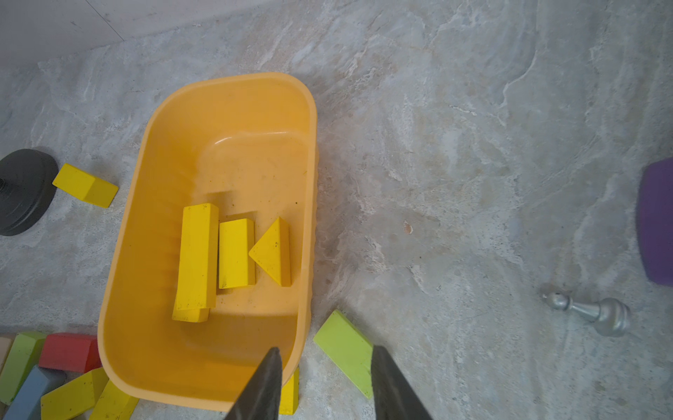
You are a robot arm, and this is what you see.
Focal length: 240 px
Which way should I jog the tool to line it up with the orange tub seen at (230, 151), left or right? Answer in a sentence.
In the photo, the orange tub is found to the left of the gripper.
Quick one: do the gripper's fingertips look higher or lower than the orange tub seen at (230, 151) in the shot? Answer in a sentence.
The gripper's fingertips are lower in the shot.
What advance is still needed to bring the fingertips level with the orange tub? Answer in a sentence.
Along the tool axis, the orange tub sits beyond the tool tip by 21.4cm.
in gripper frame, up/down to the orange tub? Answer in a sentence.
Relative to where the jaws point in the wrist view, the orange tub is 3.4cm up.
